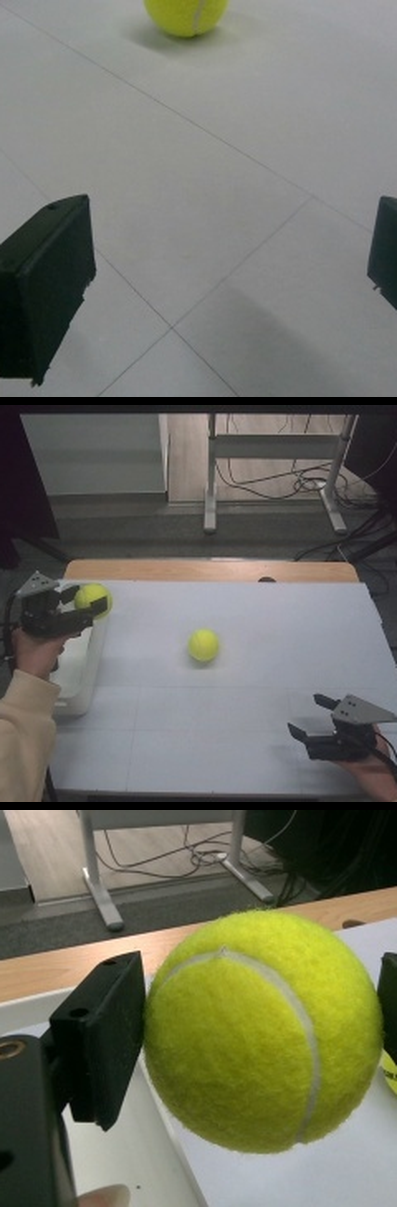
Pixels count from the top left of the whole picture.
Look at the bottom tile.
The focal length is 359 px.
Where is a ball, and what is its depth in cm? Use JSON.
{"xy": [252, 1025], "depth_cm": 8.3}
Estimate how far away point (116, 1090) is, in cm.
8.6
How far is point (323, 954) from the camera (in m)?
0.091
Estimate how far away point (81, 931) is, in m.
1.504
